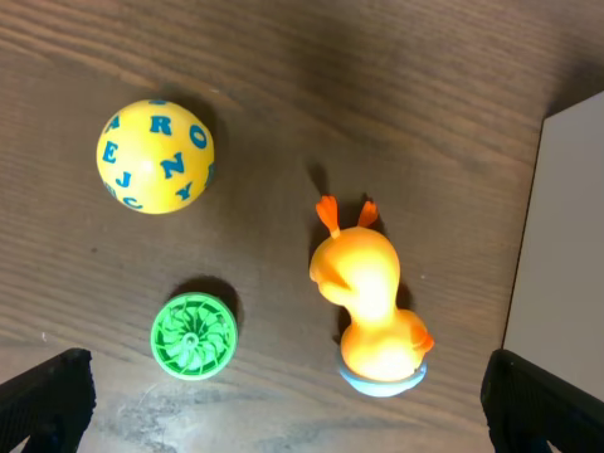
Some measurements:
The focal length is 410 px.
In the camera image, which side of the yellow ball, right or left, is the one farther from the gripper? left
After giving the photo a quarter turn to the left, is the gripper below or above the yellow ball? above
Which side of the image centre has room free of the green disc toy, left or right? right
